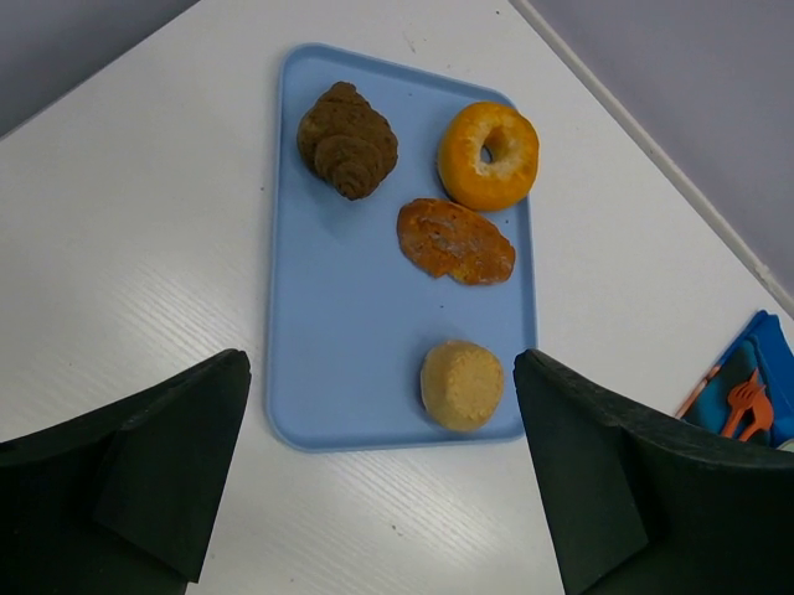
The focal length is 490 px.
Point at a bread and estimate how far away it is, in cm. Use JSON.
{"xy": [450, 241], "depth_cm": 37.3}
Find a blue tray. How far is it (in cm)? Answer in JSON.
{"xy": [356, 316], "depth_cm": 35.9}
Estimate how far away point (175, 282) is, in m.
0.32
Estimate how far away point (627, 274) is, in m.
0.47
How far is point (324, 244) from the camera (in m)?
0.36
